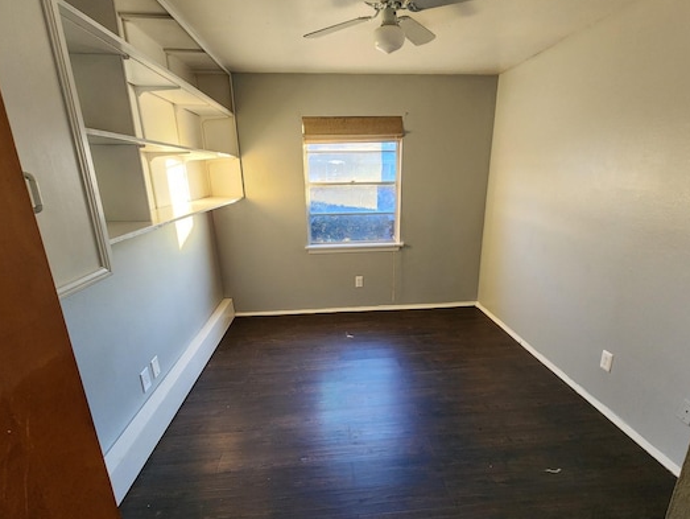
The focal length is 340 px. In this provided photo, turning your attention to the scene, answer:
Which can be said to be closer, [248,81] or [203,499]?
[203,499]

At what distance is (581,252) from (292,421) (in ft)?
6.99

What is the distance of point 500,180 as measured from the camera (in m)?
3.15

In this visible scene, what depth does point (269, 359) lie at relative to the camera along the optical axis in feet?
8.79

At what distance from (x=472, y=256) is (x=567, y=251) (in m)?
1.27

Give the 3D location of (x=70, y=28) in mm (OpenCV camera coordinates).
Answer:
(-856, -715, 1089)

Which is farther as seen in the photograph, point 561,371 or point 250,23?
point 561,371

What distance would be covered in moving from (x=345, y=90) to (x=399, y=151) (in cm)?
72

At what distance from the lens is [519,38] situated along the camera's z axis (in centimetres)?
227

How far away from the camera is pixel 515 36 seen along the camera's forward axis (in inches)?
87.5

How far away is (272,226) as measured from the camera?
3.32 meters

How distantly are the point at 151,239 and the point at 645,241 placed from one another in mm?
2755

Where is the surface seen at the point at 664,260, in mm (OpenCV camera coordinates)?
(1564, 13, 1636)

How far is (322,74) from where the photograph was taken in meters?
3.01

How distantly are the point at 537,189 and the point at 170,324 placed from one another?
9.39ft

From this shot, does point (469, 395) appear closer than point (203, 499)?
No

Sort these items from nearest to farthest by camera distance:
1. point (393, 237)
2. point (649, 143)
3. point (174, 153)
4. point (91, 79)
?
point (91, 79), point (649, 143), point (174, 153), point (393, 237)

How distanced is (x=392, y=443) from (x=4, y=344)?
1796 mm

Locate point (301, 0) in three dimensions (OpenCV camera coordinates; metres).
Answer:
(-0.22, -1.29, 1.75)

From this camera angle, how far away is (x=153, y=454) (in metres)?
1.76

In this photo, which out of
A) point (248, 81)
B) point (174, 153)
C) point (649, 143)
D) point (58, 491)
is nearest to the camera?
point (58, 491)

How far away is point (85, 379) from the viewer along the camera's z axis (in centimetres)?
139

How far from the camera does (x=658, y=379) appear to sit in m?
1.68
